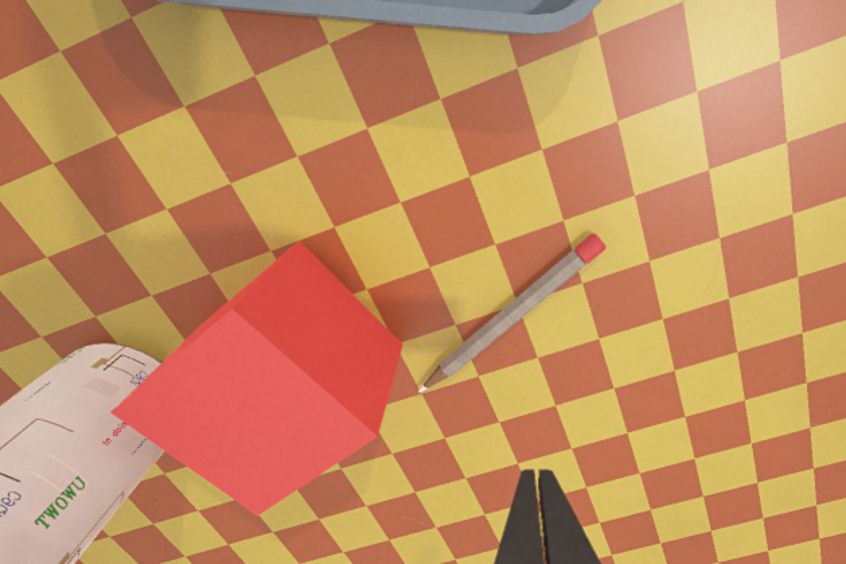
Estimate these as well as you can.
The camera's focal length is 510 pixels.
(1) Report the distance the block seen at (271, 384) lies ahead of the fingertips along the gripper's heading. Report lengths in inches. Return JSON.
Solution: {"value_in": 1.6}
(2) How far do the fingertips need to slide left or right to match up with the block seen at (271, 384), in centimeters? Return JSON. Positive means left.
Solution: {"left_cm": 7.7}
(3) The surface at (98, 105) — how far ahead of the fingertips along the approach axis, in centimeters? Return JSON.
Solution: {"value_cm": 10.0}
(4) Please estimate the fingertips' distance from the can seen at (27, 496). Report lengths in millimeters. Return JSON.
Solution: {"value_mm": 152}
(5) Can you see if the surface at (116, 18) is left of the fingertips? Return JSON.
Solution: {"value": true}
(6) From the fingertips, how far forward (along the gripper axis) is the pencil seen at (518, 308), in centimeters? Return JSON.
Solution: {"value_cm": 9.2}
